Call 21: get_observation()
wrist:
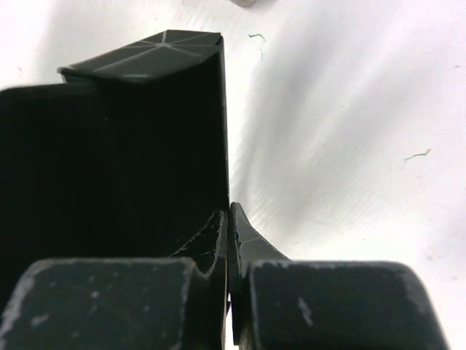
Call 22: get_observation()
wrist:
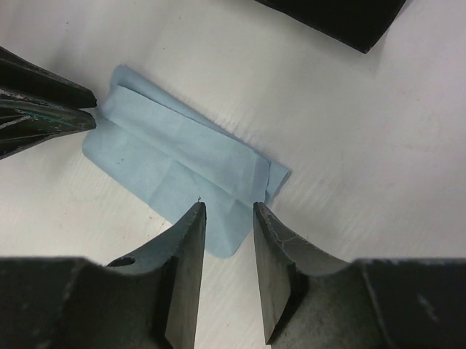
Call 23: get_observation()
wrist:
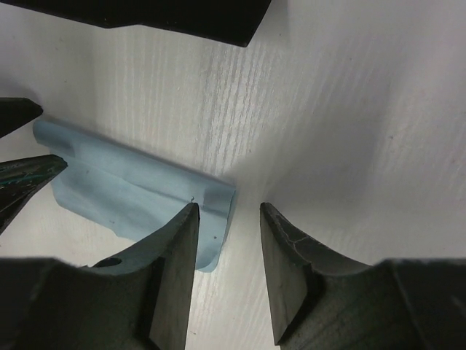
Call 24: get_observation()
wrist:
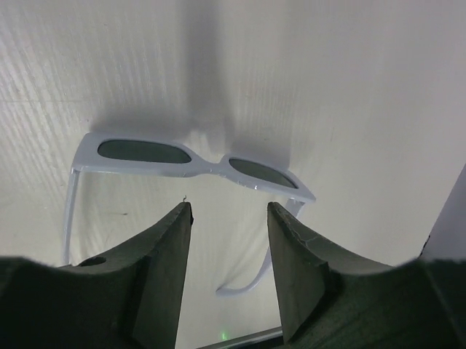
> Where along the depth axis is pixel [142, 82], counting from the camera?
approximately 160mm
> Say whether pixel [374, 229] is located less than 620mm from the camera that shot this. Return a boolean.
true
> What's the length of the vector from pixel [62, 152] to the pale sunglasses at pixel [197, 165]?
approximately 82mm
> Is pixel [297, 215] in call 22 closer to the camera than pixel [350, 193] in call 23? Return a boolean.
false
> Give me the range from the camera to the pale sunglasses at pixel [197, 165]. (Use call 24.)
approximately 163mm
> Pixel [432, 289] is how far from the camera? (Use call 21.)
approximately 224mm
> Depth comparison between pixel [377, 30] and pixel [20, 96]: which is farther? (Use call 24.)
pixel [377, 30]
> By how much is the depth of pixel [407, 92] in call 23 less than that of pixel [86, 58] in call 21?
94mm
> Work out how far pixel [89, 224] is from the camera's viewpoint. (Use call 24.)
approximately 199mm
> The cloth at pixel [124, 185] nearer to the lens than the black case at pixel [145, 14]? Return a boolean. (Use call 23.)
false
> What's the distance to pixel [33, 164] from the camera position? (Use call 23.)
approximately 156mm
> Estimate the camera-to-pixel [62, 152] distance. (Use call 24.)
approximately 169mm
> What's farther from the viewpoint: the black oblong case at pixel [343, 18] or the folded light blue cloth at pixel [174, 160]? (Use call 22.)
the folded light blue cloth
